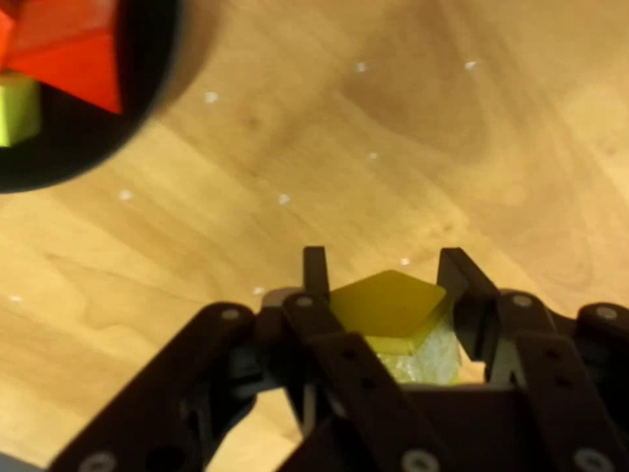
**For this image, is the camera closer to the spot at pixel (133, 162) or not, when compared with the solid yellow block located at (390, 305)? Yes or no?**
no

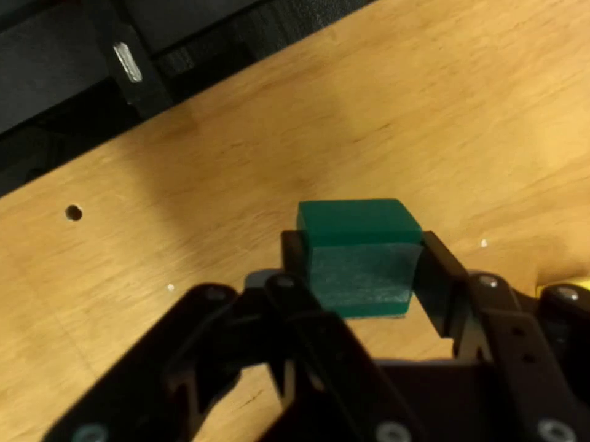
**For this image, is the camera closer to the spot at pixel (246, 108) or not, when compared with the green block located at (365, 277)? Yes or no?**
no

